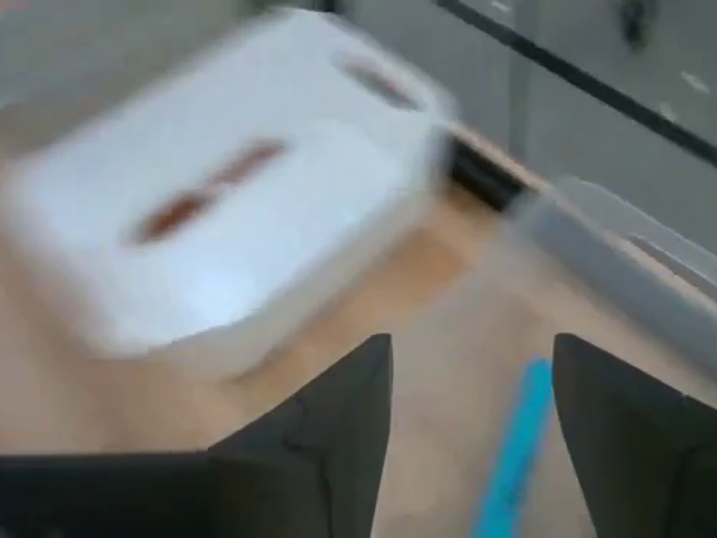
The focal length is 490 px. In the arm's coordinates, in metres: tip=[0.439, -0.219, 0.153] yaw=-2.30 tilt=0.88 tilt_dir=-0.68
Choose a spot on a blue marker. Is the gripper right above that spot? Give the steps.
Blue marker: pixel (517, 434)
Spot straight below the gripper: (468, 461)
Gap right in the image ≈ 0.025 m
Gap up in the image ≈ 0.011 m
Image right, in the arm's axes = (cos(yaw), sin(yaw)) = (cos(-2.30), sin(-2.30)) = (-0.666, -0.746)
Image up, in the arm's axes = (-sin(yaw), cos(yaw)) = (0.746, -0.666)
Move = gap right * image right + gap up * image up = 0.025 * (-0.666, -0.746) + 0.011 * (0.746, -0.666) = (-0.008, -0.026) m
Target = tip + move = (0.439, -0.219) + (-0.008, -0.026) = (0.431, -0.245) m
Distance to move = sqrt((-0.008)^2 + (-0.026)^2) = 0.027 m
Lined up (within 0.02 m)? 0.027 >= 0.02, so no
